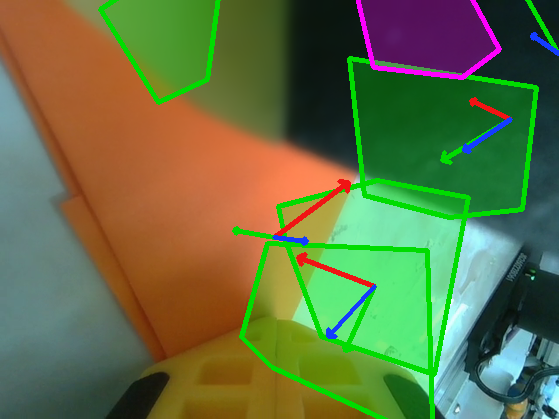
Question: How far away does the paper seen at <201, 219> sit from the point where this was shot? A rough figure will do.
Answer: About 0.07 m

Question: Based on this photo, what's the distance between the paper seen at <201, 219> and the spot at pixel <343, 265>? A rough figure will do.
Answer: About 0.06 m

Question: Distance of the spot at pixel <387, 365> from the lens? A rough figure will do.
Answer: About 0.07 m

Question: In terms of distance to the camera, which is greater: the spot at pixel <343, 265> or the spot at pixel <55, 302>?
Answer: The spot at pixel <343, 265>

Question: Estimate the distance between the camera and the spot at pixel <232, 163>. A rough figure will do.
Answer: About 0.07 m

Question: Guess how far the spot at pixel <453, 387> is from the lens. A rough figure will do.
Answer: About 0.29 m

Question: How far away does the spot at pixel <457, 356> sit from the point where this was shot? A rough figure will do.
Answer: About 0.28 m

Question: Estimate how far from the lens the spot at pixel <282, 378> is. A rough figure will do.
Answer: About 0.06 m

